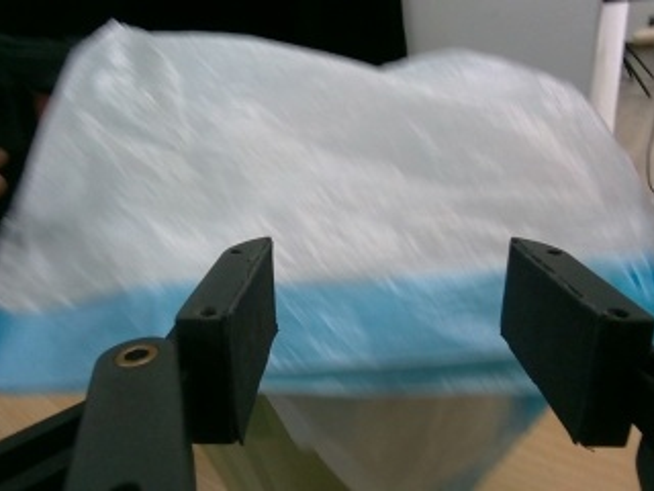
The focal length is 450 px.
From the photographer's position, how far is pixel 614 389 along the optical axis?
0.226 ft

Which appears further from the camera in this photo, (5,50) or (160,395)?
(5,50)

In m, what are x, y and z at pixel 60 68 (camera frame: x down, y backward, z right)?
(-0.086, -0.222, -0.129)

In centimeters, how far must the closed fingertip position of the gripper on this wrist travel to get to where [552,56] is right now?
184.3

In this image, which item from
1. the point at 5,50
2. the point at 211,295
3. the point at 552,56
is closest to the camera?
the point at 211,295

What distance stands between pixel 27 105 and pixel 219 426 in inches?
8.84

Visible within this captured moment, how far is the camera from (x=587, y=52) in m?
1.536

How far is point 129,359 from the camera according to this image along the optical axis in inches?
2.68

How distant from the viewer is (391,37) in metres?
1.549

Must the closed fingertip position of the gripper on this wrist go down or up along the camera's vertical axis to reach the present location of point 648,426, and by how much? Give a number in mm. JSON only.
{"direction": "down", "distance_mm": 21}

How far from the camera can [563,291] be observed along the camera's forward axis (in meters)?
0.077

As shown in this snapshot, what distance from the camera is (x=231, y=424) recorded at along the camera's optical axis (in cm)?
7.4

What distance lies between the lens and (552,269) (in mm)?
84

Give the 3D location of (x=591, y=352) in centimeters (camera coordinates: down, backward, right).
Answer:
(1.7, -6.9, 4.3)

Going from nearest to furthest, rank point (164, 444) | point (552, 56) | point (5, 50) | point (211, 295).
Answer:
point (164, 444) < point (211, 295) < point (5, 50) < point (552, 56)

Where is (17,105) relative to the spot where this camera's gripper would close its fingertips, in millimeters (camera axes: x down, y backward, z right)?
(-73, -107, -163)

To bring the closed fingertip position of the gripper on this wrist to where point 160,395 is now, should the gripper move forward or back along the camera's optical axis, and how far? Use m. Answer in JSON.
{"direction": "back", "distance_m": 0.053}

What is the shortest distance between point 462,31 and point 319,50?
0.599 m

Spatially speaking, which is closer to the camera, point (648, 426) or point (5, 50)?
point (648, 426)

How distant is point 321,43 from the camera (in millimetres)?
1562

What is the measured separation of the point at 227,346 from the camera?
0.070 meters

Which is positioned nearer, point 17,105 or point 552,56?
point 17,105

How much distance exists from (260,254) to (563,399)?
64mm

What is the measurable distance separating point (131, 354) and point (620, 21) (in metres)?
2.263

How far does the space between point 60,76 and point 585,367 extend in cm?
25.1

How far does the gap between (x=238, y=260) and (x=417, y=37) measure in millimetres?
1977

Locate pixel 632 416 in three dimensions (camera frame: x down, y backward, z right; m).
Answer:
(0.028, -0.069, 0.050)
